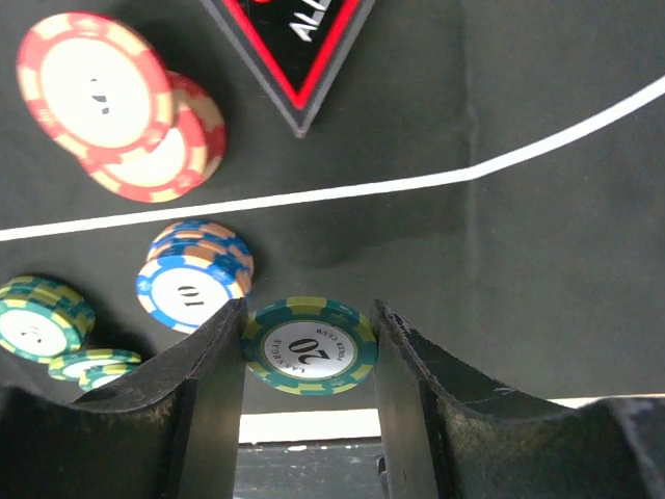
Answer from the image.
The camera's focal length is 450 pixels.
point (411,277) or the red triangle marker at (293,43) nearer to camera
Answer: red triangle marker at (293,43)
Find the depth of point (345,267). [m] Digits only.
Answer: 0.179
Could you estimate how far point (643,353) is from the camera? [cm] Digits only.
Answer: 20.4
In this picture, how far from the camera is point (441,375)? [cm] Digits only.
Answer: 8.6
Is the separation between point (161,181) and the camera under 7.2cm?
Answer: Nope
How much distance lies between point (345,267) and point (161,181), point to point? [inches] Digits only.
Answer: 3.0
